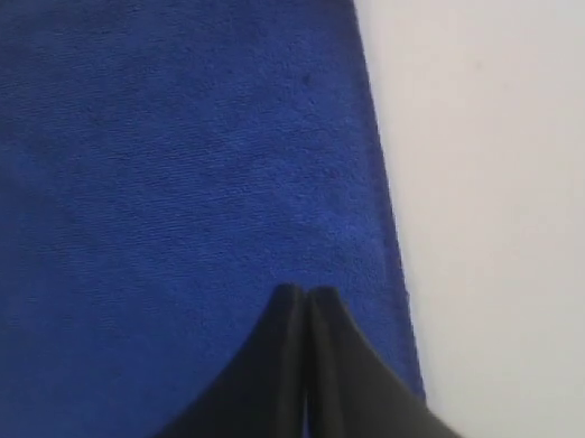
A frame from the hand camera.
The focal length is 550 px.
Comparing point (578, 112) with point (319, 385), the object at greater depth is point (578, 112).
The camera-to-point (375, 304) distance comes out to 0.198 m.
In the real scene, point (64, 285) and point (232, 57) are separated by 0.111 m, point to point.
